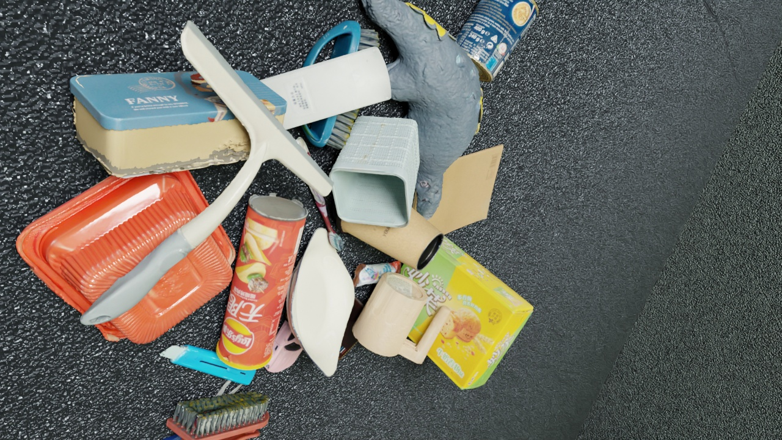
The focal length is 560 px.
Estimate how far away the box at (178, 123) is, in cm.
49.5
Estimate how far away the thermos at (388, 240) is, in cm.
75.2
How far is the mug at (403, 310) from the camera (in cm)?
86.9
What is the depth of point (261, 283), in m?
0.645
